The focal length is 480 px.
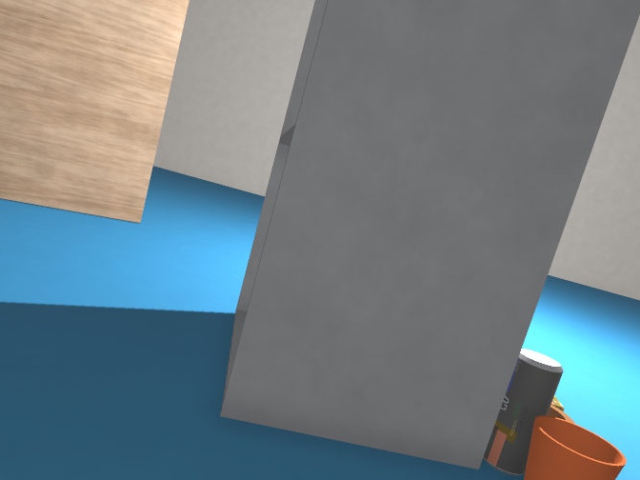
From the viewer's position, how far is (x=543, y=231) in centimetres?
50.9

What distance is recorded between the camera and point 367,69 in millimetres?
458

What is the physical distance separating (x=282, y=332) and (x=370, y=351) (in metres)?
0.09

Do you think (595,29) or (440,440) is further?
(440,440)

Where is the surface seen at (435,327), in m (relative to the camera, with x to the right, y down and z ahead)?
(0.120, 0.091, 0.512)

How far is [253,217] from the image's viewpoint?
2.18 metres

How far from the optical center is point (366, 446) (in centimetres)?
52.6

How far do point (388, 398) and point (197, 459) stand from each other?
0.679 feet

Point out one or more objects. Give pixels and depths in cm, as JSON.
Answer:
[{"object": "can", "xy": [522, 410], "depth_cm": 54.4}]

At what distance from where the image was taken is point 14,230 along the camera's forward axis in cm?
94.0

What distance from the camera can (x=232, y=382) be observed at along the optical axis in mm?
494

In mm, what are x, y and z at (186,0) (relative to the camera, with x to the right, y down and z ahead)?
(-356, -635, 1262)

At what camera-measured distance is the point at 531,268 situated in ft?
1.69

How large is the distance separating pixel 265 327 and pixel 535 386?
30.2 centimetres

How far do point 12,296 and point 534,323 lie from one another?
1.40m

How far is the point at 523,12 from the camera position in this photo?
468 mm

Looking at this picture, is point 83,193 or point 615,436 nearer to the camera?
point 615,436

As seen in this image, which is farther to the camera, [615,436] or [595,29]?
[615,436]
